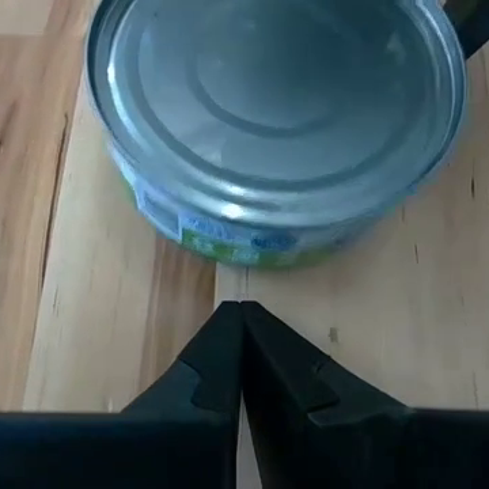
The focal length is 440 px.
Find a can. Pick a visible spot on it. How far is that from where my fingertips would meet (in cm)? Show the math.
Where the fingertips would meet: at (243, 325), depth ≈ 11.0 cm
Can: at (275, 122), depth ≈ 9.5 cm
Forward = object depth - fingertip depth = 9.5 - 11.0 = -1.5 cm
Right of the fingertips ≈ 0.6 cm
Down from the fingertips ≈ -4.6 cm
Total distance = sqrt(forward^2 + right^2 + down^2) = sqrt((-1.5)^2 + 0.6^2 + (-4.6)^2) = 4.9 cm
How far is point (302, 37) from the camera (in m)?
0.10
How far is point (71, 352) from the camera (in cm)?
11.6
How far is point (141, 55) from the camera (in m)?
0.10
